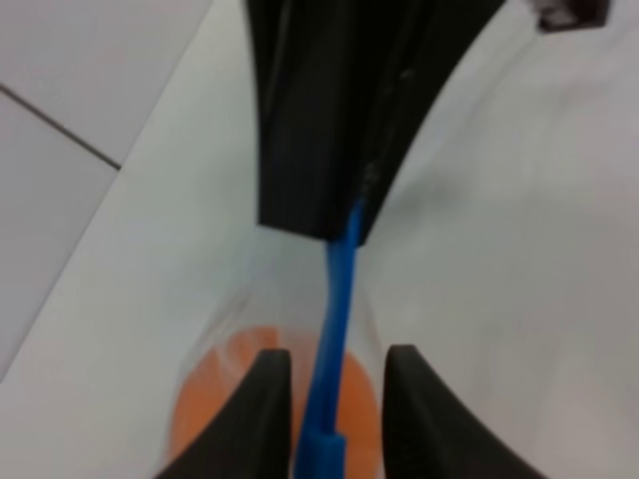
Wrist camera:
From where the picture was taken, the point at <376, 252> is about 295 mm away.
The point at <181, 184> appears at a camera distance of 410 mm.
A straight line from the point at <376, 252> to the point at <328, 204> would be 189 mm long.
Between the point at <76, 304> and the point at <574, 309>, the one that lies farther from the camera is the point at <76, 304>.
